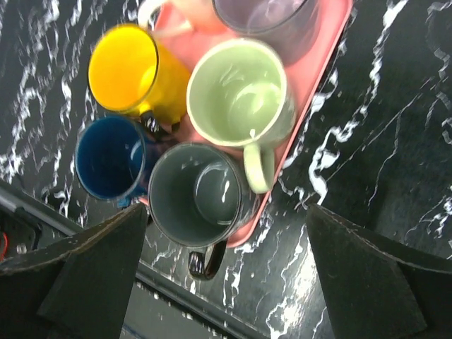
To place the pink mug at (x=200, y=14) at the yellow mug at (x=137, y=78), would a person move it down or up in the picture? down
In the camera image, which side of the pink mug at (x=200, y=14) is the gripper on: left or right? right
Up or down: where is the blue mug at (x=116, y=155) in the image relative to the yellow mug at (x=137, y=78)? down
To be placed on the green mug at (x=241, y=102), does the blue mug at (x=116, y=155) have to go down or up in the frame? up
Which way along the image's horizontal axis does the pink mug at (x=200, y=14) need to go to meet the blue mug at (x=116, y=155)? Reply with left or right. left
in the photo, which way should the gripper shift sideways to get in line with the yellow mug at (x=137, y=78)? left
Which lateral direction should the end effector move to line up with the green mug at (x=241, y=102)? right
